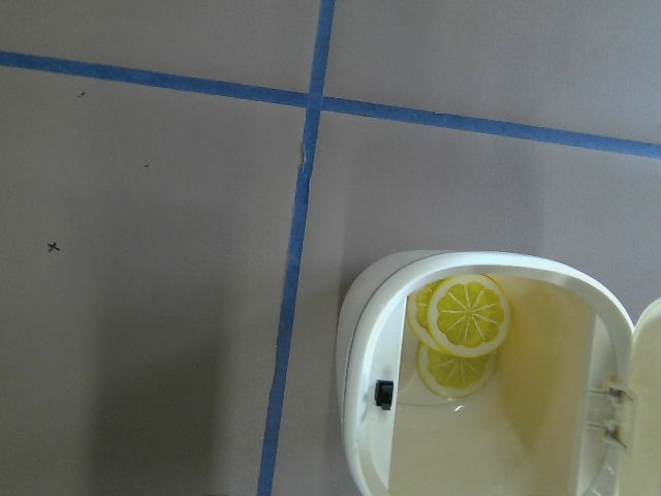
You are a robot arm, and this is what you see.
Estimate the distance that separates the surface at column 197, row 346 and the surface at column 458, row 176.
0.223 m
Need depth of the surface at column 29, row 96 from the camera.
0.326 m
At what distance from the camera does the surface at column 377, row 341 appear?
0.211 m
